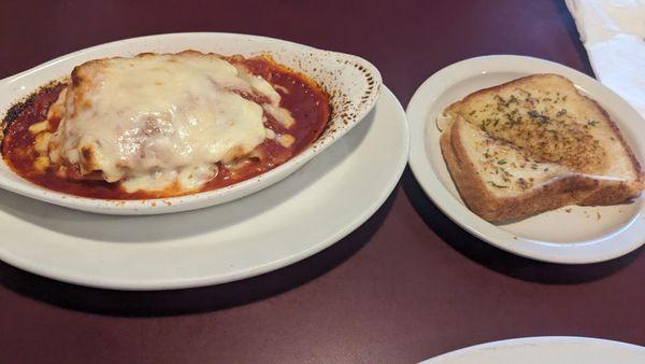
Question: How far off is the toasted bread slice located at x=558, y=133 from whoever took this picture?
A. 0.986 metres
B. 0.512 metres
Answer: B. 0.512 metres

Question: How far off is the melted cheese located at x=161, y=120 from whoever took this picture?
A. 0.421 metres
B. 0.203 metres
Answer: A. 0.421 metres

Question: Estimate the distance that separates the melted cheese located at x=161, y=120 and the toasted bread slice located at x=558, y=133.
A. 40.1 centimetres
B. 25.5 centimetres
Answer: B. 25.5 centimetres

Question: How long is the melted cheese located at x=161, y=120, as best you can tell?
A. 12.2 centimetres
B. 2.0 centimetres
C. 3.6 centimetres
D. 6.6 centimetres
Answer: A. 12.2 centimetres

